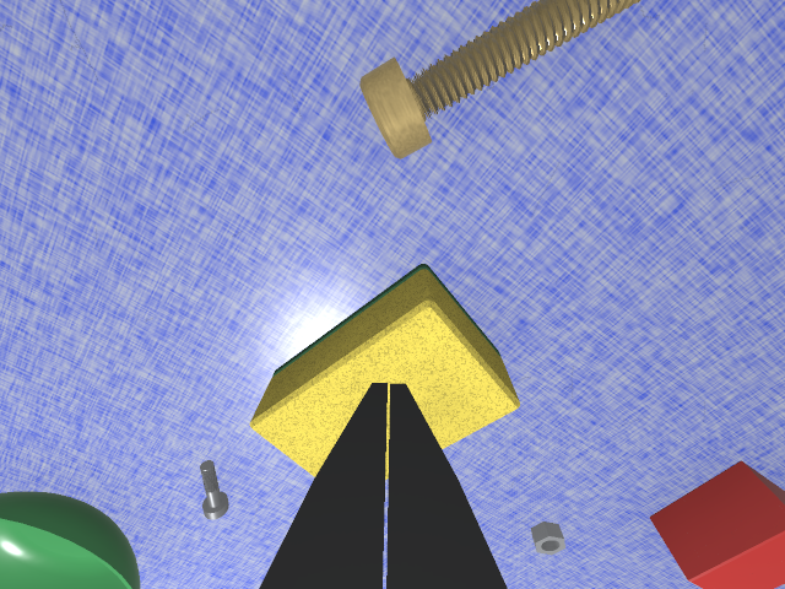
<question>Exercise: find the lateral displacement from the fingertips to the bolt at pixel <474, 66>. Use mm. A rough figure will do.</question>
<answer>The side offset from the fingertips to the bolt at pixel <474, 66> works out to 28 mm right.</answer>
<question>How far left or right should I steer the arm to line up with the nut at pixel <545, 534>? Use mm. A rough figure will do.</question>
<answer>The off-center distance of the nut at pixel <545, 534> from the gripper centerline is 104 mm right.</answer>
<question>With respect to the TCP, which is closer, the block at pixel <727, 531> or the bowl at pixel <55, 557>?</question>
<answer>Given the block at pixel <727, 531> and the bowl at pixel <55, 557>, the closer one to the gripper is the block.</answer>
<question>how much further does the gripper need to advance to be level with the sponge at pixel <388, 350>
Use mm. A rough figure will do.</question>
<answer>Measured along the approach axis, the fingertips are short of the sponge at pixel <388, 350> by 25 mm.</answer>
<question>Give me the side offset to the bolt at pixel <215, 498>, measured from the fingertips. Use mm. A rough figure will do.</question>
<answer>The arm's lateral step to align the jaws with the bolt at pixel <215, 498> is 112 mm left.</answer>
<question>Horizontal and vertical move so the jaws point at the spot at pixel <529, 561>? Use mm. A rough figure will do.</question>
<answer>Lining up the fingers on the spot at pixel <529, 561> means moving them 103 mm right and 219 mm down.</answer>
